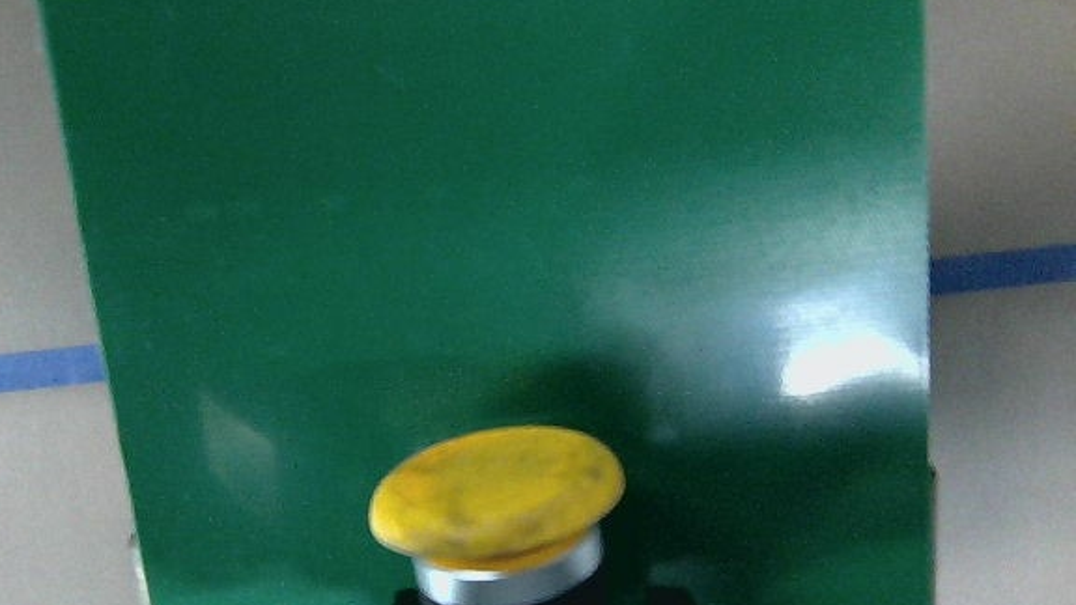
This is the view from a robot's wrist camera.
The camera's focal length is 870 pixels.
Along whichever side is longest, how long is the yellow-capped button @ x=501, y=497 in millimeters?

About 39 millimetres, I think.

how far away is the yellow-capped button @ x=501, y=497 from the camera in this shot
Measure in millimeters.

It's 133 millimetres away.

